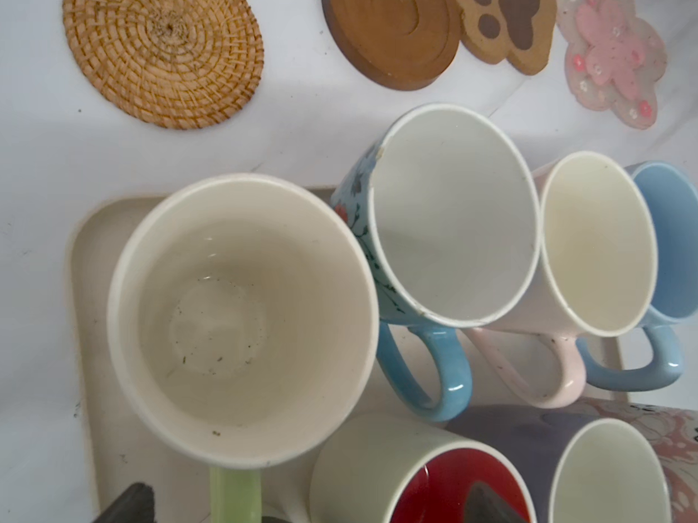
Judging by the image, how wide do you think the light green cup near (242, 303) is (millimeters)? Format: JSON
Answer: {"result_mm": 78}
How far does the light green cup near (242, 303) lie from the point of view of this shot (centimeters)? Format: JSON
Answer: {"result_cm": 21.3}
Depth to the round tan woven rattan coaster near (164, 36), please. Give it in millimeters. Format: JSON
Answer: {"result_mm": 213}
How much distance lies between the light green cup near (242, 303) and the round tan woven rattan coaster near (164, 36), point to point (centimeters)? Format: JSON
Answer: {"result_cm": 14.9}
